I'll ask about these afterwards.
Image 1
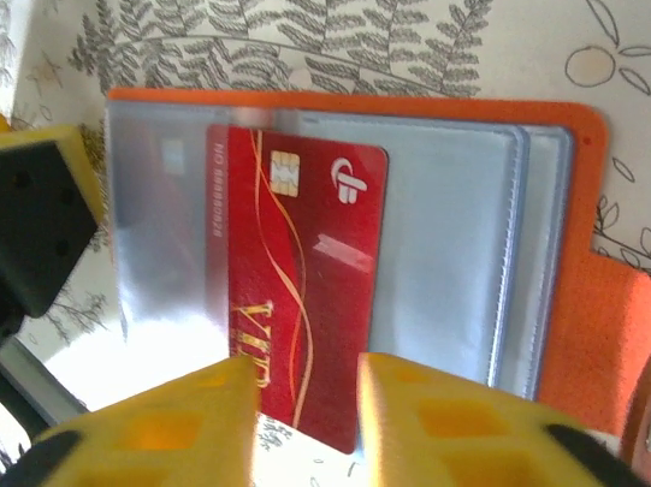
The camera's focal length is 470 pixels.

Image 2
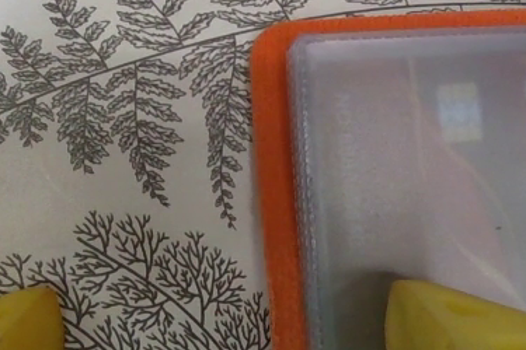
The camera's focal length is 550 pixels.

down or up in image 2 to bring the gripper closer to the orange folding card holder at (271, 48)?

Up

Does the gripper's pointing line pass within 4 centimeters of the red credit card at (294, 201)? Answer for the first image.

Yes

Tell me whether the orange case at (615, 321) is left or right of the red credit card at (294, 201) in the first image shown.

Right

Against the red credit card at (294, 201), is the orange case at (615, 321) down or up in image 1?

Down

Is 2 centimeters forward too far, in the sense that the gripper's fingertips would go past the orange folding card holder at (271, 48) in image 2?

No

